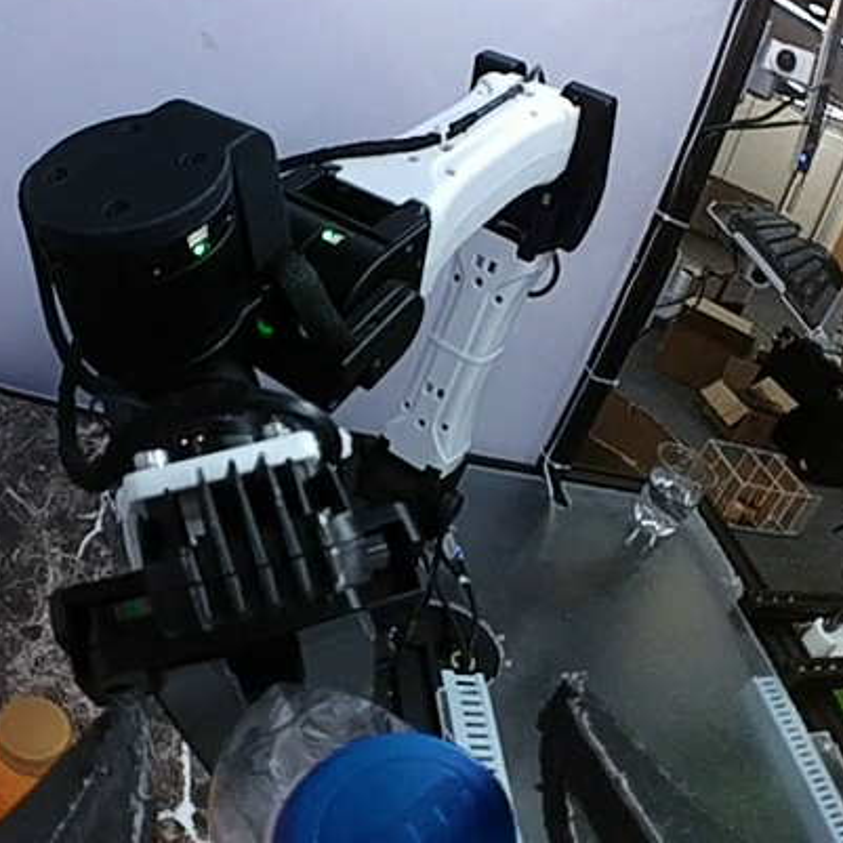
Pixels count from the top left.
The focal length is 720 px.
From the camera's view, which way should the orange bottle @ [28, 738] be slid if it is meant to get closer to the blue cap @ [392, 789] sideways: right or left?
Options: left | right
right
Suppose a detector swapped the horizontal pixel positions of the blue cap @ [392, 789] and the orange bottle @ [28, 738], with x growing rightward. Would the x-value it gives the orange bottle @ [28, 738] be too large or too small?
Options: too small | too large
too large
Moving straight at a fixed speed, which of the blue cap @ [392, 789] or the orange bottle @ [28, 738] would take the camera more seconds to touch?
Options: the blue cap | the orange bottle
the orange bottle
